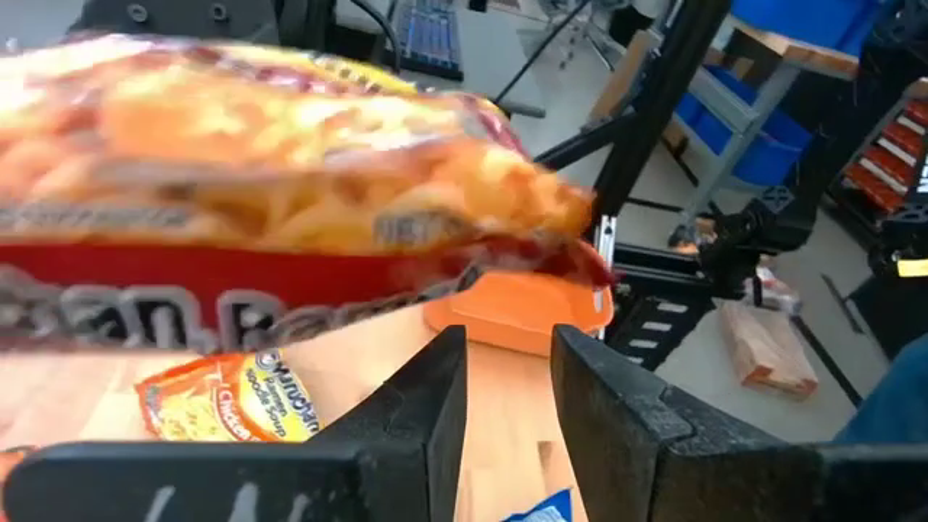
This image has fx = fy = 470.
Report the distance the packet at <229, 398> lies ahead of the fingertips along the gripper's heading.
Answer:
21.1cm
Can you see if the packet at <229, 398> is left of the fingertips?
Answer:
yes
